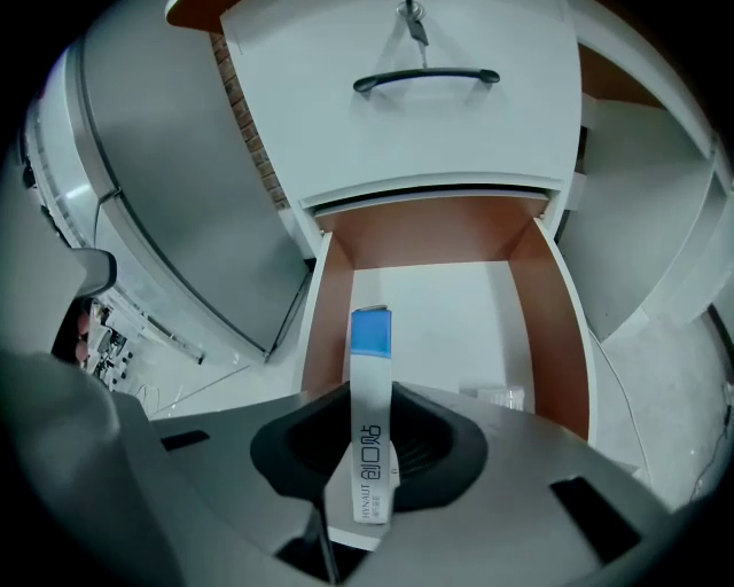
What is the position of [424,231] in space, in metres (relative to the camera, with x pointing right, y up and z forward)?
(0.070, 0.080, 0.208)

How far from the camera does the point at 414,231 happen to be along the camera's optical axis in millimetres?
209

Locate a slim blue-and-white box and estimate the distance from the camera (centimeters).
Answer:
(369, 380), 9.2 centimeters

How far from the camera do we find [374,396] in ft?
0.297

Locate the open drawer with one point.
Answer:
(549, 327)

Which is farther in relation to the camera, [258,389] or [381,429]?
[258,389]

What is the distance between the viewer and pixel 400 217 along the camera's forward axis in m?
0.190

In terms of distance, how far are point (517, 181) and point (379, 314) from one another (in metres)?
0.215

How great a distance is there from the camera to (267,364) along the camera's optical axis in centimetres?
53.1

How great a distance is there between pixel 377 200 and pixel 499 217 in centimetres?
14.7

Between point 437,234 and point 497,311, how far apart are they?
133 mm

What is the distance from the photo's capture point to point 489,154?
0.127 metres

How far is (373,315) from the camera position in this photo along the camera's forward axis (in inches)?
3.88

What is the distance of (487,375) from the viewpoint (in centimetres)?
17.7

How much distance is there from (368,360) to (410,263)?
20.5cm

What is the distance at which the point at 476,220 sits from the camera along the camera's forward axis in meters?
0.183

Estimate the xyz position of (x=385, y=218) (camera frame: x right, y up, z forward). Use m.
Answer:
(0.019, 0.089, 0.193)

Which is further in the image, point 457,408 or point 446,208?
point 446,208

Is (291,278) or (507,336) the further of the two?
(291,278)

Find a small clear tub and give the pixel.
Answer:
(499,398)
